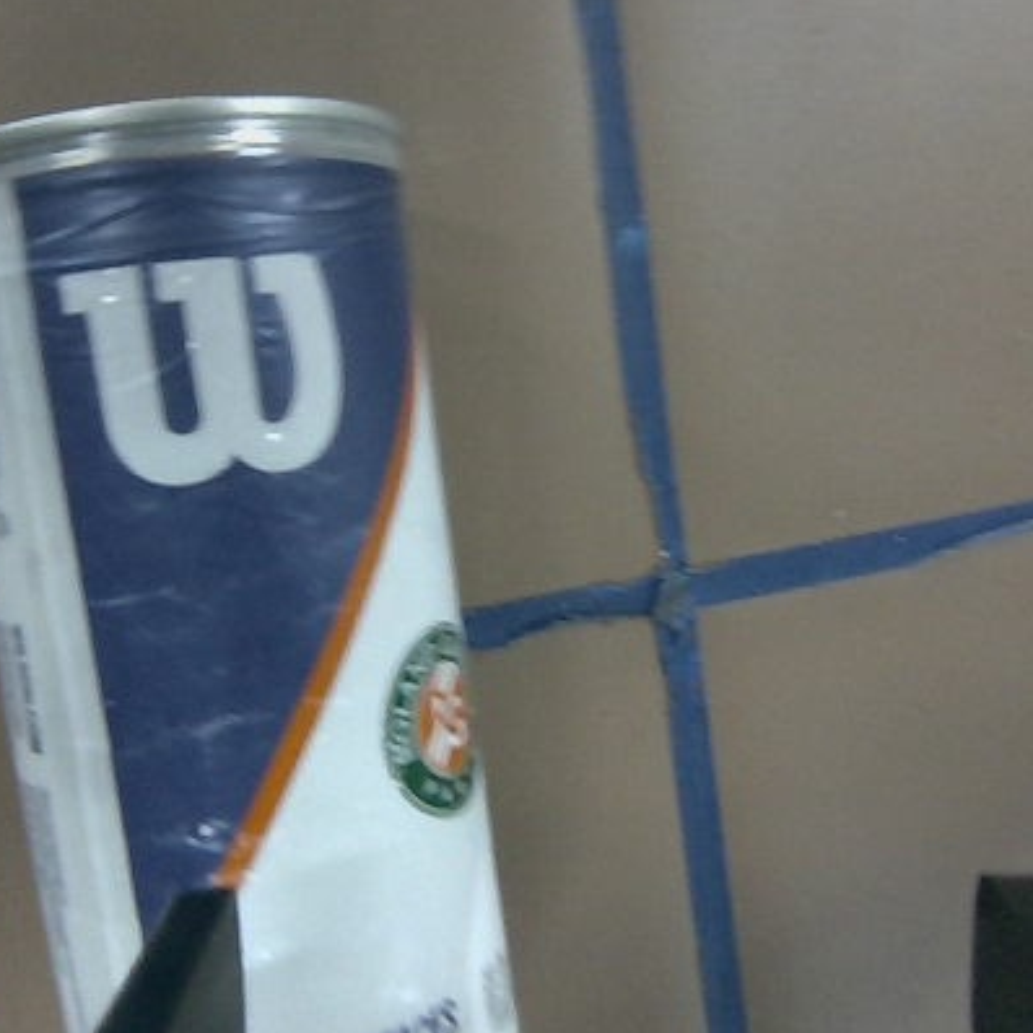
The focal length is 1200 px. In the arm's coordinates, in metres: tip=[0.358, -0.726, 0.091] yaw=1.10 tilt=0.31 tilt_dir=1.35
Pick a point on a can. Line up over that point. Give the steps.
Can: pixel (195, 421)
Going straight down, the gripper lands at: (437, 753)
Error right in the image: about -0.050 m
Error up in the image: about 0.067 m
Image right, in the arm's axes = (cos(yaw), sin(yaw)) = (cos(1.10), sin(1.10)) = (0.454, 0.891)
Image up, in the arm's axes = (-sin(yaw), cos(yaw)) = (-0.891, 0.454)
Move = error right * image right + error up * image up = -0.050 * (0.454, 0.891) + 0.067 * (-0.891, 0.454) = (-0.082, -0.014) m
Goal = tip + move = (0.358, -0.726) + (-0.082, -0.014) = (0.276, -0.740) m
Length of the move = sqrt((-0.082)^2 + (-0.014)^2) = 0.083 m
Already lined up (within 0.02 m)? 0.083 >= 0.02, so no
